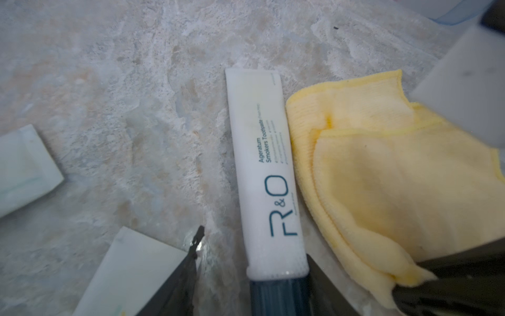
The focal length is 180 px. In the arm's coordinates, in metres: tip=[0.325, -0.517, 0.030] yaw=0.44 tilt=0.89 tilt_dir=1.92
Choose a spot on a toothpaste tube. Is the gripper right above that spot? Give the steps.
Toothpaste tube: pixel (263, 169)
Where the gripper would land: (250, 258)
Offset right in the picture ≈ 0.007 m
Offset up in the picture ≈ 0.043 m
Picture right, in the arm's axes = (cos(yaw), sin(yaw)) = (cos(0.44), sin(0.44)) = (0.905, 0.426)
Picture up, in the arm's axes = (-sin(yaw), cos(yaw)) = (-0.426, 0.905)
Move = offset right × picture right + offset up × picture up = 0.007 × (0.905, 0.426) + 0.043 × (-0.426, 0.905) = (-0.012, 0.042) m
New position = tip + move = (0.325, -0.517) + (-0.012, 0.042) = (0.313, -0.475) m
Length of the move = √((-0.012)² + 0.042²) = 0.044 m
Lined up (within 0.02 m)? 0.044 ≥ 0.02, so no
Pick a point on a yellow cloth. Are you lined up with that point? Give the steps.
Yellow cloth: pixel (382, 177)
Where the gripper would land: (250, 258)
Offset right in the picture ≈ 0.096 m
Offset up in the picture ≈ 0.046 m
Picture right, in the arm's axes = (cos(yaw), sin(yaw)) = (cos(0.44), sin(0.44)) = (0.905, 0.426)
Picture up, in the arm's axes = (-sin(yaw), cos(yaw)) = (-0.426, 0.905)
Move = offset right × picture right + offset up × picture up = 0.096 × (0.905, 0.426) + 0.046 × (-0.426, 0.905) = (0.067, 0.083) m
New position = tip + move = (0.325, -0.517) + (0.067, 0.083) = (0.392, -0.434) m
Length of the move = √(0.067² + 0.083²) = 0.107 m
Lined up (within 0.02 m)? 0.107 ≥ 0.02, so no
